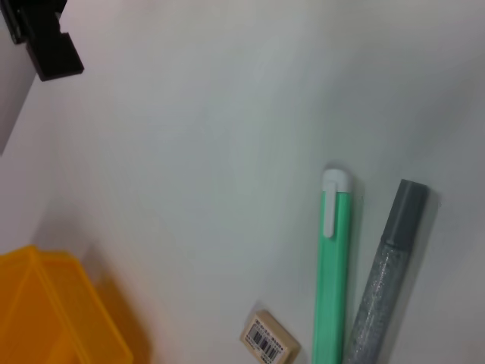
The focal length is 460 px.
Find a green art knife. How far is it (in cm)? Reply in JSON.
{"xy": [331, 274], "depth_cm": 24.6}
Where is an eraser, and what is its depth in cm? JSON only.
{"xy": [269, 340], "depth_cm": 26.7}
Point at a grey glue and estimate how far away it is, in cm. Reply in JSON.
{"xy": [386, 288], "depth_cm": 22.6}
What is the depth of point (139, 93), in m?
0.390
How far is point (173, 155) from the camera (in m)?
0.356
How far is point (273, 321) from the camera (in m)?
0.277
